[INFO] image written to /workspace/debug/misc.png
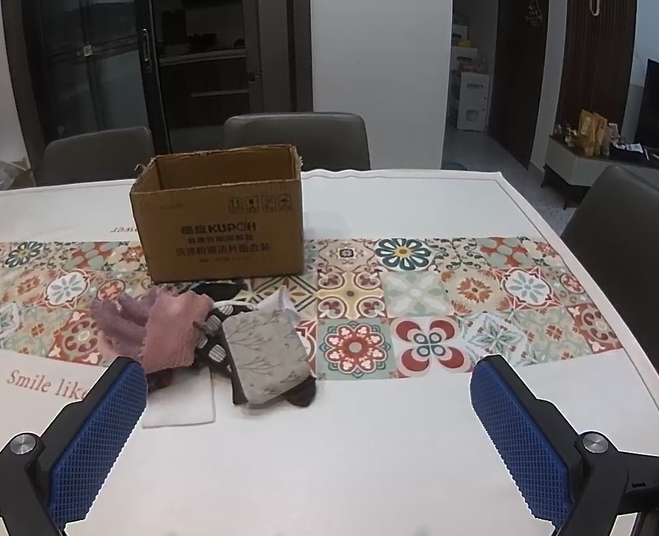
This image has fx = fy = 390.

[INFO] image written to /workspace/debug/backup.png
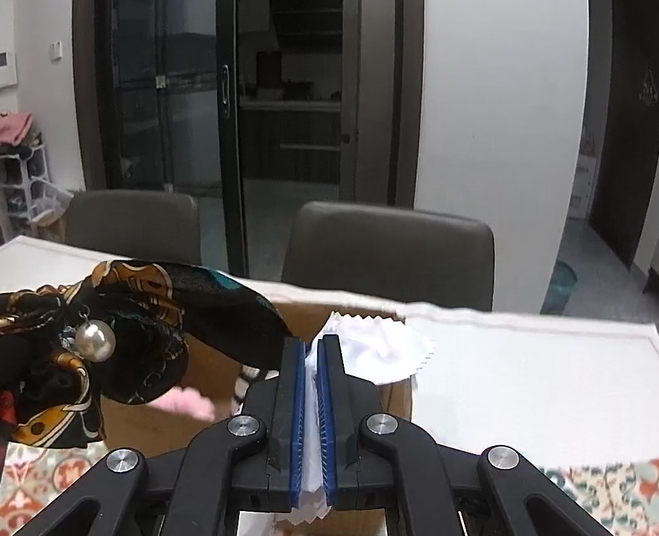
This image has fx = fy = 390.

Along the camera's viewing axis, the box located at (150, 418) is 0.227 m out.
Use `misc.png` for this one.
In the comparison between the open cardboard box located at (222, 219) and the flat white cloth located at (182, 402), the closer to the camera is the flat white cloth.
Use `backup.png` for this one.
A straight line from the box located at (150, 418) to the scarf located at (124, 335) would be 0.118 m long.
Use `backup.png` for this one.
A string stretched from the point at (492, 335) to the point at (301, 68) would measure 3.449 m.
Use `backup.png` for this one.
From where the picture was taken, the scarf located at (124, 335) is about 0.141 m away.
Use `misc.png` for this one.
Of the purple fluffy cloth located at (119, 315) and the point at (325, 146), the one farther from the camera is the point at (325, 146).
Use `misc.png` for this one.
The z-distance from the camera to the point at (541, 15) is 2.246 m.
